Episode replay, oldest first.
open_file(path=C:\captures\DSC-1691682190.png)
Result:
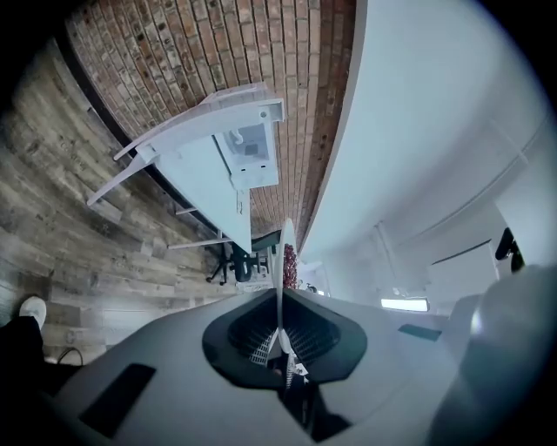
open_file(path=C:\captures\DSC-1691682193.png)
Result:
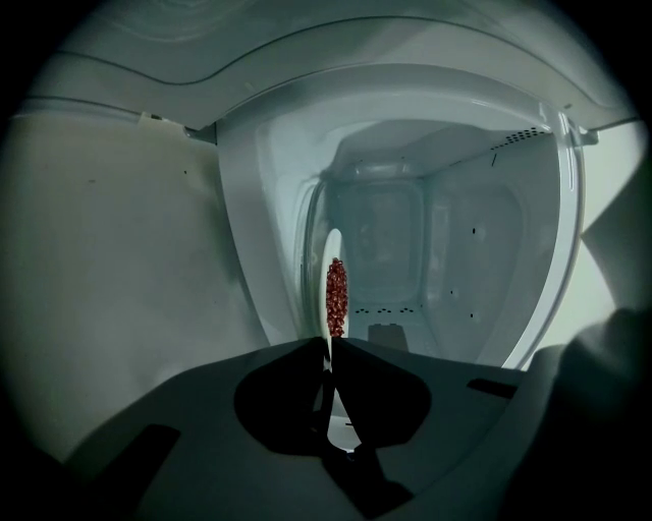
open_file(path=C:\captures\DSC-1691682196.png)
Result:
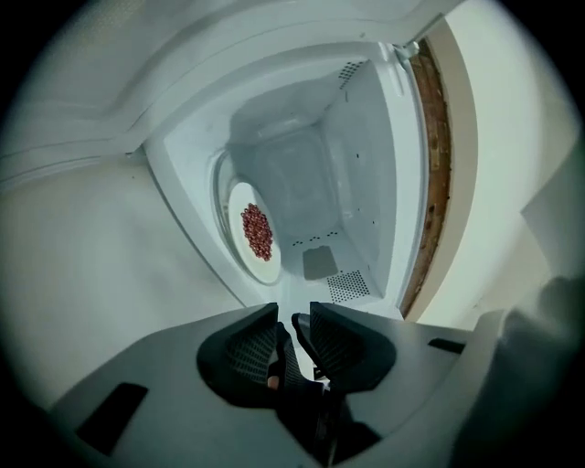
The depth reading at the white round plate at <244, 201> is 18.4 centimetres.
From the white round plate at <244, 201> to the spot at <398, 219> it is 18.3 centimetres.
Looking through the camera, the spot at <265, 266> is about 20.0 centimetres away.
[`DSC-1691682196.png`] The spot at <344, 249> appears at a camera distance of 31.0 centimetres.
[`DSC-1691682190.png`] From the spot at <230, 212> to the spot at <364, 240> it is 303.8 centimetres.
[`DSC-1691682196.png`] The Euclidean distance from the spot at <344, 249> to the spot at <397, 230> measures 19.7 centimetres.
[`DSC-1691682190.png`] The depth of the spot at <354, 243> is 290.4 centimetres.
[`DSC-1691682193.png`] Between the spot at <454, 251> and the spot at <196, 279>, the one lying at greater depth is the spot at <454, 251>.
